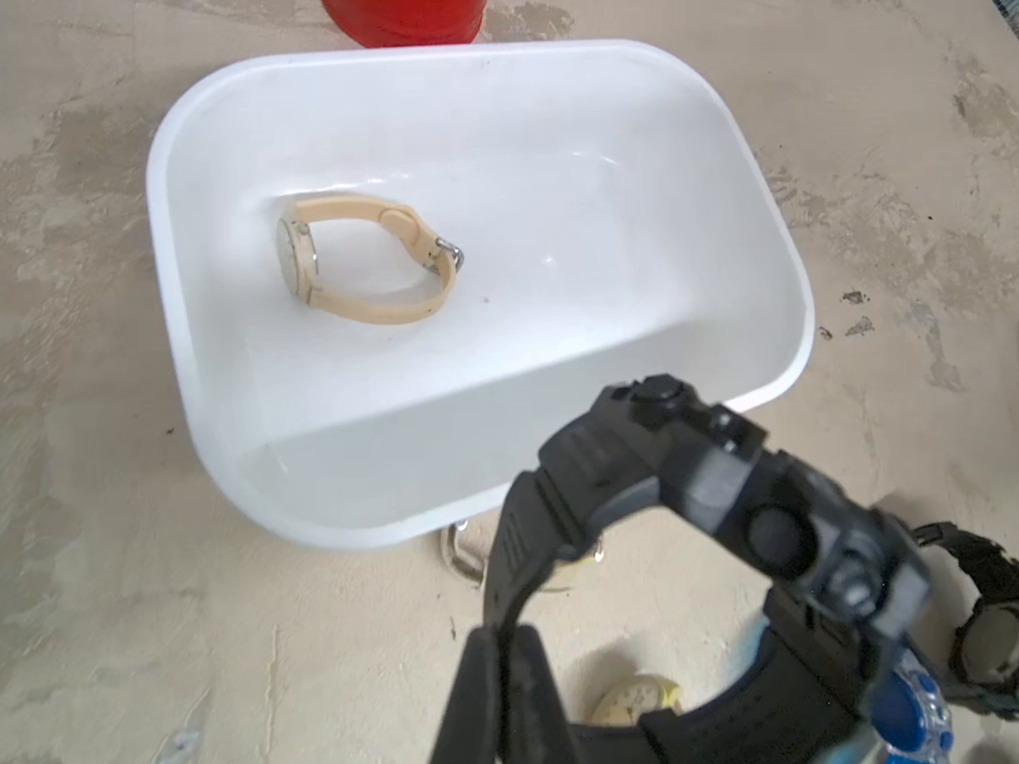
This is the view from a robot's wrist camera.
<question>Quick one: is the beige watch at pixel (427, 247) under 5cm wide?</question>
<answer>no</answer>
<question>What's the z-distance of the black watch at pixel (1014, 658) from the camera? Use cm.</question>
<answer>24.1</answer>
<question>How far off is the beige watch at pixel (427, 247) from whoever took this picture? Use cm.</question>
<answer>25.4</answer>
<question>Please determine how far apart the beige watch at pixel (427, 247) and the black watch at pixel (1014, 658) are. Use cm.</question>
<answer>30.2</answer>
